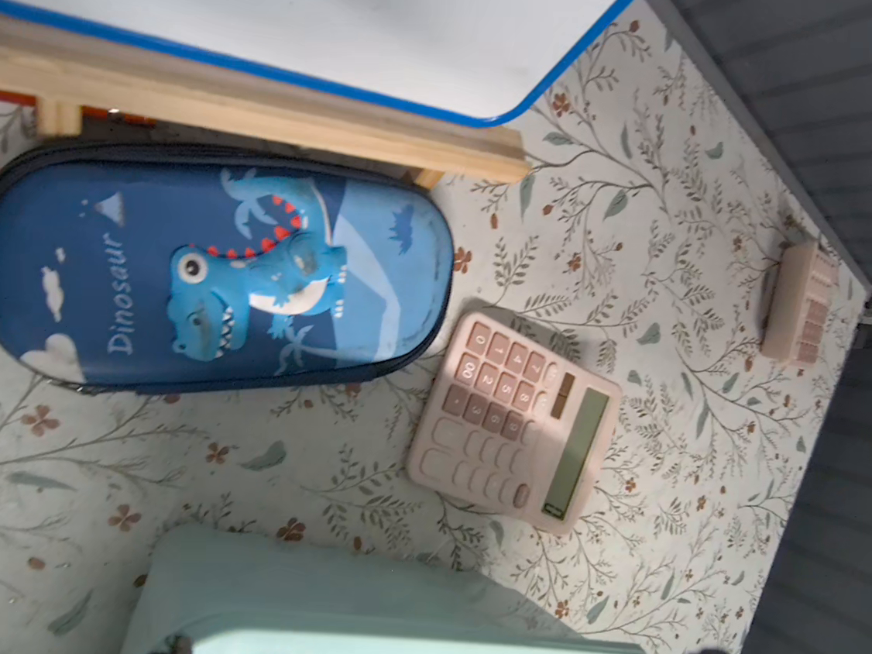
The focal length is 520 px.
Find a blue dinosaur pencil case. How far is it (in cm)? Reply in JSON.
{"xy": [168, 268], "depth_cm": 23.7}
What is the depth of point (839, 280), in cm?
63.5
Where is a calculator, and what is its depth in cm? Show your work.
Location: (514, 432)
Endpoints: (486, 507), (546, 348)
Size in pixels = √((546 − 486)² + (507 − 348)²) = 170 px
True size ≈ 11.7 cm
Depth = focal length × true size ÷ size in pixels = 520 × 11.7 ÷ 170 = 35.8 cm
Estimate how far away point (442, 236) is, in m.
0.302
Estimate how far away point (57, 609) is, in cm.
26.9
